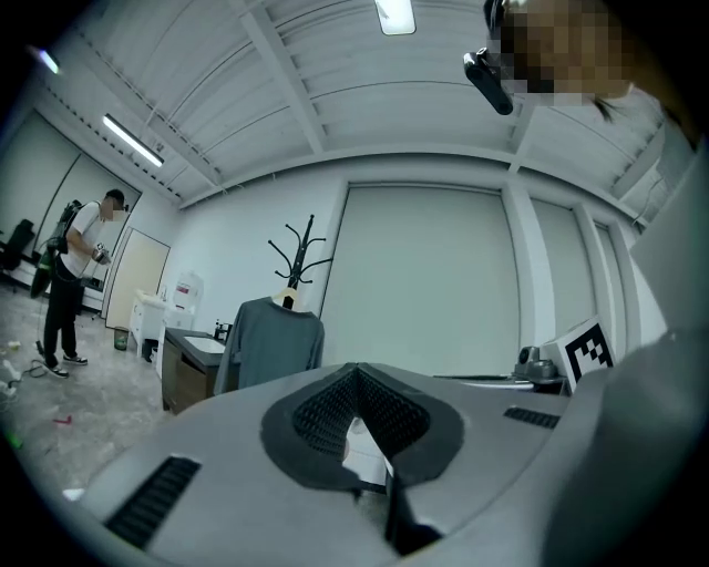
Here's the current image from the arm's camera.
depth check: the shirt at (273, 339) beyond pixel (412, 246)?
Nope.

